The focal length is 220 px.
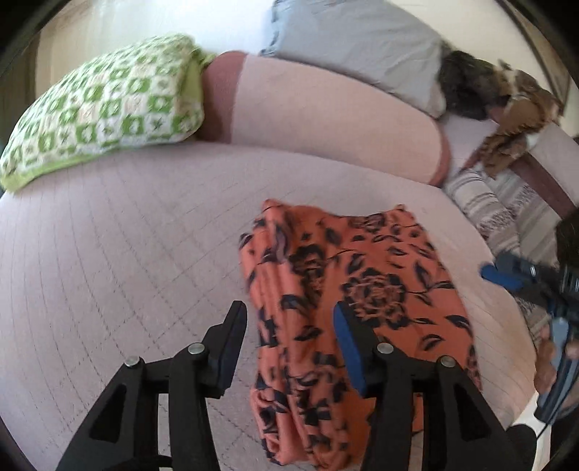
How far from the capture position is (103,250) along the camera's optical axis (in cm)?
20.2

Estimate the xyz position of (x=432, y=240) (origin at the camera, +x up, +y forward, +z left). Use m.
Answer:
(0.015, 0.390, -0.291)

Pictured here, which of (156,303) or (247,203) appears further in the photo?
(247,203)

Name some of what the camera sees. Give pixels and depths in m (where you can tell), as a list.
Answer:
- grey pillow (362, 43)
- pink bolster (325, 120): 0.491 m
- pale quilted bed (119, 261): 0.202 m

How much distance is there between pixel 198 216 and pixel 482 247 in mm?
702

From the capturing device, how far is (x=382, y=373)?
66 mm

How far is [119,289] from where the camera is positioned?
0.602ft

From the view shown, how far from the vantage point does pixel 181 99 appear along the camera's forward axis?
31.6 cm

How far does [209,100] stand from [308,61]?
0.990 ft

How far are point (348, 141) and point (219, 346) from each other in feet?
1.894

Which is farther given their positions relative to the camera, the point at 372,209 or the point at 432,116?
the point at 432,116

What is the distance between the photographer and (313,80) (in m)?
0.449

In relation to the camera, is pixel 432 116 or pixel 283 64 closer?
pixel 283 64

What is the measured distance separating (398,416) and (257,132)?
55.5cm

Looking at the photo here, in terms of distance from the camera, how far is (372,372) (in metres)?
0.067

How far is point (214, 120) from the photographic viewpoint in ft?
1.465

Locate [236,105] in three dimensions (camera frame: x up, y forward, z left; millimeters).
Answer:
(335, 438, 126)

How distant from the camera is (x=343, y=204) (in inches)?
14.90
